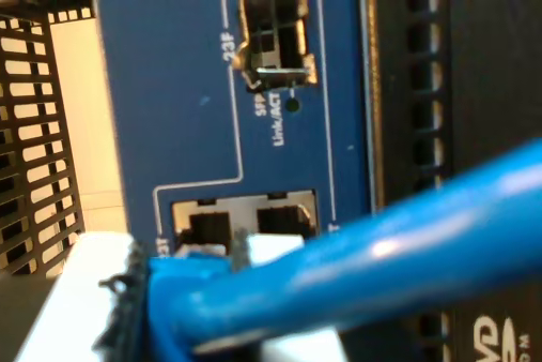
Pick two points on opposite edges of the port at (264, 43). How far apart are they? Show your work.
Physical size ~ 1.1 cm
Edges: (239, 47), (307, 38)
Size in pixels = sqrt((307 - 239)**2 + (47 - 38)**2) = 69 px
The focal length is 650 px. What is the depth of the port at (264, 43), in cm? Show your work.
Depth = focal length * physical size / size in pixels = 650 * 1.1 / 69 = 10.4 cm
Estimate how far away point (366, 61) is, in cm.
10.4
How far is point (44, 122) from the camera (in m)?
0.49
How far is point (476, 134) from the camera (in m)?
0.10
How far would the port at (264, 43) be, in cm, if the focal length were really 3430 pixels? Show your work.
Depth = focal length * physical size / size in pixels = 3430 * 1.1 / 69 = 54.7 cm
